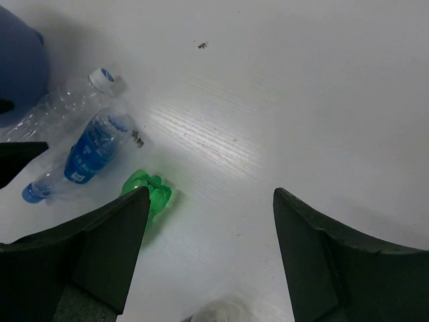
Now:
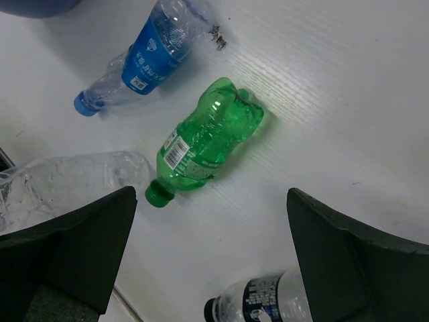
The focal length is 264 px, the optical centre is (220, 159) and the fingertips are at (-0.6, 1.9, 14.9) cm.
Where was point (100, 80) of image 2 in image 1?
[46, 175]
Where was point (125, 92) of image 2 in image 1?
[66, 184]
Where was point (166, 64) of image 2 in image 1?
[99, 162]
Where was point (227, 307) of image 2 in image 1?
out of view
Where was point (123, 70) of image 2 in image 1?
[65, 168]
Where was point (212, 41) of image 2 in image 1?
[134, 142]
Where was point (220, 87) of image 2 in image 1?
[138, 177]
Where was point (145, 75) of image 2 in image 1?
[83, 170]
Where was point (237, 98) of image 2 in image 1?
[149, 184]
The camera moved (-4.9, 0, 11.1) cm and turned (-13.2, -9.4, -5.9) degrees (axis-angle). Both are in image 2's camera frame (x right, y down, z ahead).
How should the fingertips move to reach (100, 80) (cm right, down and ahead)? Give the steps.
Same point in image 1: (46, 175)
Lens distortion: small
Without the rotation = (46, 175) rotated by (13.2, 9.4, 5.9) degrees = (102, 100)
Shift in y = 100 - 80 = 20 px
Pixels from centre = 100 - 159 = -59 px
Depth = (focal length * move down - pixels from centre * move ahead) / shift = (264 * 0 - (-59) * 11.1) / 20 = (0 - (-654.9)) / 20 = 654.9 / 20 = 32.7 cm
Right of the camera ~ -15.1 cm
Down from the camera ~ -9.8 cm
From the fingertips = (right, down, depth) - fingertips = (-15.1, -9.8, 32.7) - (-0.6, 1.9, 14.9) = (-14.5, -11.7, 17.8) cm
Between the fingers? no
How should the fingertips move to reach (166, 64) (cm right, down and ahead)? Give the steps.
Same point in image 1: (99, 162)
Lens distortion: small
Without the rotation = (99, 162) rotated by (13.2, 9.4, 5.9) degrees = (149, 92)
Shift in y = 92 - 64 = 28 px
Pixels from centre = 92 - 159 = -67 px
Depth = (focal length * move down - pixels from centre * move ahead) / shift = (264 * 0 - (-67) * 11.1) / 28 = (0 - (-743.7)) / 28 = 743.7 / 28 = 26.6 cm
Right of the camera = (x - centre x) * depth / focal length = (166 - 220) * 26.6 / 264 = -5.4 cm
Down from the camera = (y - centre y) * depth / focal length = (64 - 159) * 26.6 / 264 = -9.6 cm
From the fingertips = (right, down, depth) - fingertips = (-5.4, -9.6, 26.6) - (-0.6, 1.9, 14.9) = (-4.8, -11.5, 11.7) cm
Between the fingers? no
